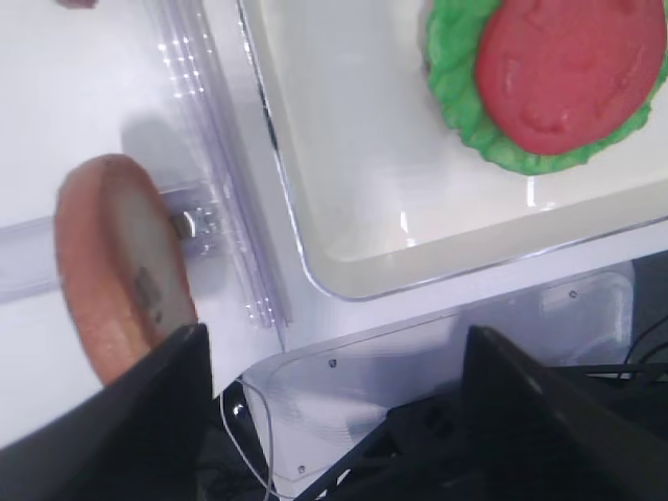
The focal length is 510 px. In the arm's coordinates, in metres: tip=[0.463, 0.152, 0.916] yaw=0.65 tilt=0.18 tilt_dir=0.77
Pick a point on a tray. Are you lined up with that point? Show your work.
Tray: pixel (344, 188)
Where the gripper would land: (286, 195)
Gap right in the image: about 0.029 m
Gap up in the image: about -0.001 m
Image right, in the arm's axes = (cos(yaw), sin(yaw)) = (cos(0.65), sin(0.65)) = (0.796, 0.605)
Image up, in the arm's axes = (-sin(yaw), cos(yaw)) = (-0.605, 0.796)
Move = gap right * image right + gap up * image up = 0.029 * (0.796, 0.605) + (-0.001) * (-0.605, 0.796) = (0.024, 0.017) m
New position = tip + move = (0.463, 0.152) + (0.024, 0.017) = (0.487, 0.169) m
Distance to move = sqrt(0.024^2 + 0.017^2) = 0.029 m
Lined up (within 0.02 m)? 0.029 >= 0.02, so no
